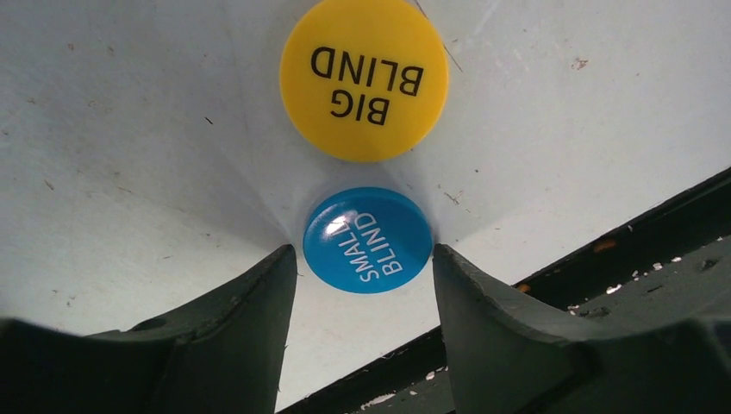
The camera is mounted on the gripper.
Tell me the distance between the blue disc at pixel (x=369, y=241) and the yellow disc at pixel (x=364, y=69). Give it in centimetres.
6.3 cm

Which lies at the greater depth: the yellow disc at pixel (x=364, y=69) or the blue disc at pixel (x=369, y=241)?
the blue disc

Determine the physical width of the blue disc at pixel (x=369, y=241). Give it in centimetres.
4.9 cm

